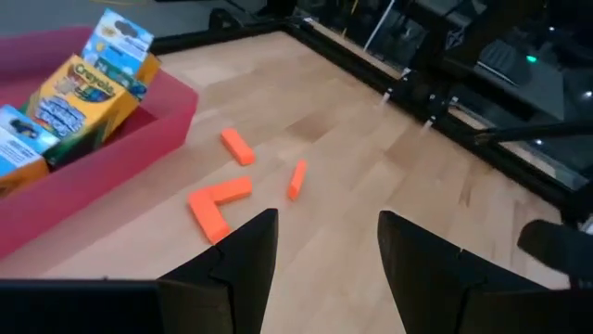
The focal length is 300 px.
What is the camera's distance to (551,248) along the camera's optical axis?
208 millimetres

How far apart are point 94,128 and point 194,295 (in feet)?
1.074

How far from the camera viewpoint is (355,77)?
70.3 cm

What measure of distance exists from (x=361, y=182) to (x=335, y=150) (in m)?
0.069

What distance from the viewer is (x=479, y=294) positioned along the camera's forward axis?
5.5cm

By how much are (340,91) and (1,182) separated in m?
0.538

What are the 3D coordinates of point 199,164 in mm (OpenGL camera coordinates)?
(-123, 7, -369)

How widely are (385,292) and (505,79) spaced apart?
0.823 m

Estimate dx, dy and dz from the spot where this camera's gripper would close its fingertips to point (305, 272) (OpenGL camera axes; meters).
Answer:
(-0.004, -0.089, -0.207)

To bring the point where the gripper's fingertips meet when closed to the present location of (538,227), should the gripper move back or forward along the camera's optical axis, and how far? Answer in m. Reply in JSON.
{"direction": "forward", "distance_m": 0.119}

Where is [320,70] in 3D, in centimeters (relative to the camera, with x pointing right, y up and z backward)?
(4.7, 22.4, -66.9)

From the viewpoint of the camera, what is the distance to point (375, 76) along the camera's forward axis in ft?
2.317

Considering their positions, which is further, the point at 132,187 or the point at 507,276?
the point at 132,187

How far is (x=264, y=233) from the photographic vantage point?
8.3 cm

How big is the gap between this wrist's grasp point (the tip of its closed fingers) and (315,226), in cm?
25.8

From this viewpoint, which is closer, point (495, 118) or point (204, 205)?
point (204, 205)

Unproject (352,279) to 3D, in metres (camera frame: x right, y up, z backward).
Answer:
(0.059, -0.120, -0.329)

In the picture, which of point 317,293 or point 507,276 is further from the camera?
point 317,293

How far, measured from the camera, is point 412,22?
3.047 ft

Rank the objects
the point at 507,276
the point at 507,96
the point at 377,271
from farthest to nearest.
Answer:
the point at 507,96, the point at 377,271, the point at 507,276

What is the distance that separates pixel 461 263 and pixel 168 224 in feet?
0.957

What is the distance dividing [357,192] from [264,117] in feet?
0.615

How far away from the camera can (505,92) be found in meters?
0.851

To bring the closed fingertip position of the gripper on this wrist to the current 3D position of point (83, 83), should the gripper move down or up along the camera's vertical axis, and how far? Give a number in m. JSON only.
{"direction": "up", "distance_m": 0.109}

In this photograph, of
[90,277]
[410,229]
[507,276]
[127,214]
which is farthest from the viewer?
[127,214]

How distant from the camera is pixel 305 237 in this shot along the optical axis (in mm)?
348

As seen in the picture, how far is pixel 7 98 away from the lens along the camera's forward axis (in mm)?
339
